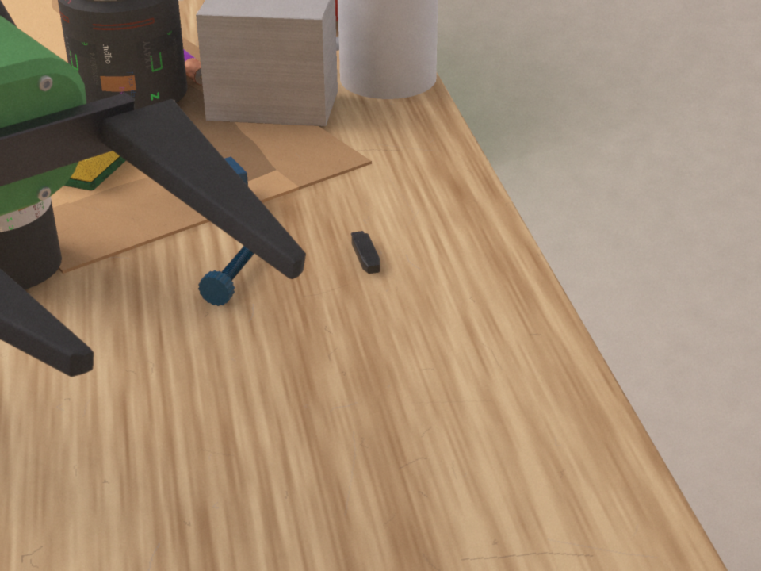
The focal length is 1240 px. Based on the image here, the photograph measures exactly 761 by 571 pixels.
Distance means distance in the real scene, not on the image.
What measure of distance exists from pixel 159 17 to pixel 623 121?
1961 millimetres

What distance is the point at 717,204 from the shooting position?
2384mm

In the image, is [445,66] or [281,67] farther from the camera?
[445,66]

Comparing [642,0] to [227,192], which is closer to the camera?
[227,192]

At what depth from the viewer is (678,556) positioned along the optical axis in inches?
20.97

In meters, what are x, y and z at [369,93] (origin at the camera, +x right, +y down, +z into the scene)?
(-0.008, -0.141, 0.906)

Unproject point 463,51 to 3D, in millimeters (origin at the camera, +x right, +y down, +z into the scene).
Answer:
(200, -563, 2988)

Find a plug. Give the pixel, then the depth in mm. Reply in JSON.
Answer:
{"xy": [365, 252], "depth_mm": 720}

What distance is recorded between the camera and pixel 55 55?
404 millimetres

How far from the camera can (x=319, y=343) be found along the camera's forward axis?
660 mm

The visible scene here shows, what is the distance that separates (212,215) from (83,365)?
0.084 meters

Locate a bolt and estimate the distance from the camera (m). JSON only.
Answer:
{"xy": [222, 281], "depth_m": 0.680}

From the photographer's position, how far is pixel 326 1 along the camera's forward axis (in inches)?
33.33

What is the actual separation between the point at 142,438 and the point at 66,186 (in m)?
0.257

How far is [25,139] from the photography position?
39.5 cm

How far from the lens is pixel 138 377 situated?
63.8 centimetres

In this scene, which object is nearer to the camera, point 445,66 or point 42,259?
point 42,259

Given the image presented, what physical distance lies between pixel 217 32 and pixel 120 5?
0.066m

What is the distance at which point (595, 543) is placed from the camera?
1.769ft
